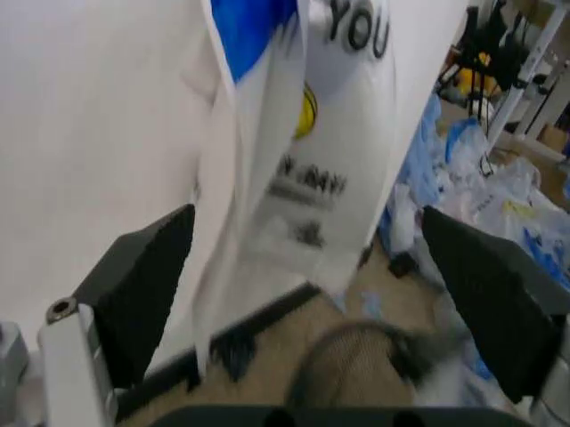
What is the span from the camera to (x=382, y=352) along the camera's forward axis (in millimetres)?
665

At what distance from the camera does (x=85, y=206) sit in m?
0.264

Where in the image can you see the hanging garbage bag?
(303, 133)

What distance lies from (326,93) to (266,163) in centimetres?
16.4

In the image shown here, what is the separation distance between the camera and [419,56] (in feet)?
1.877

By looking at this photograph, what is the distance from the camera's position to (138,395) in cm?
42.7

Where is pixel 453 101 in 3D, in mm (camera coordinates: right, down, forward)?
(1577, -783, 2646)

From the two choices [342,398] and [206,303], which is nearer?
[206,303]

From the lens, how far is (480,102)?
2.512 meters

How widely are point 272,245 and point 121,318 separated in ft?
1.117

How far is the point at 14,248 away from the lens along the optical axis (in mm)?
240

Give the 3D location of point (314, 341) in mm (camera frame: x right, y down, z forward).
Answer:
(69, 204, 622)

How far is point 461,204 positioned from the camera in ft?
2.908

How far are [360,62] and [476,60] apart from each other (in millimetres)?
2698

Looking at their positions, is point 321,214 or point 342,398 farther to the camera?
point 342,398

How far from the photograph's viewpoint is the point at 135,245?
0.297 ft

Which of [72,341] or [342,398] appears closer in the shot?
[72,341]

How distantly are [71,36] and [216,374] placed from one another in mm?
423
